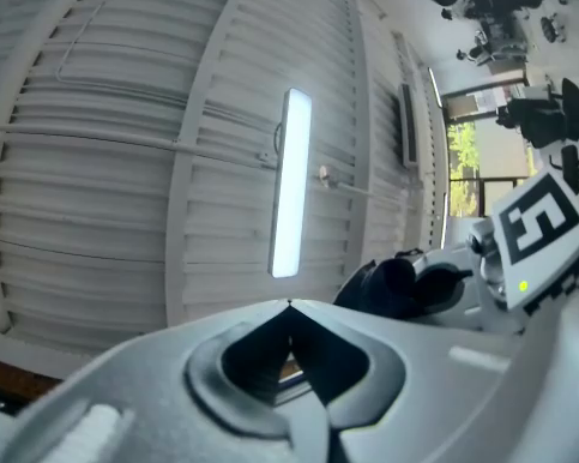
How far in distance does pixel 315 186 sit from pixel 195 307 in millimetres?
1258

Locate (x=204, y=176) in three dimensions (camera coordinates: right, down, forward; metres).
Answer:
(-0.505, -0.320, 0.978)

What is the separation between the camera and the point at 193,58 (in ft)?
2.598

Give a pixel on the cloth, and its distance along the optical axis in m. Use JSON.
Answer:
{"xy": [393, 281], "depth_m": 0.141}

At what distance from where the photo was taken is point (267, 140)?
1.172m

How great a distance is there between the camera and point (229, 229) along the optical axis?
1.107m

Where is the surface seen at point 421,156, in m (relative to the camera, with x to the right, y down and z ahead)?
(1.712, -0.933, 1.944)

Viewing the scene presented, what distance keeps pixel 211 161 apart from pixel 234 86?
0.565 meters

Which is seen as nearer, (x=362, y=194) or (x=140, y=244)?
(x=140, y=244)

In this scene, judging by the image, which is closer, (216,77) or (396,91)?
(216,77)

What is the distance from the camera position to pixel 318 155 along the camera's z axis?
1.435m

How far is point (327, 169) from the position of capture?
1064 mm

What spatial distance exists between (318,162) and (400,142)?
1667mm

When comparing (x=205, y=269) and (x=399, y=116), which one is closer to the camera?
(x=205, y=269)

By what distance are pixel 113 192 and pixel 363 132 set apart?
205.9 cm

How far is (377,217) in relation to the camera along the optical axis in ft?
6.390

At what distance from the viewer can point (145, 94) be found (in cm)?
70.9

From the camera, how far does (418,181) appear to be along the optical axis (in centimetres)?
213.5
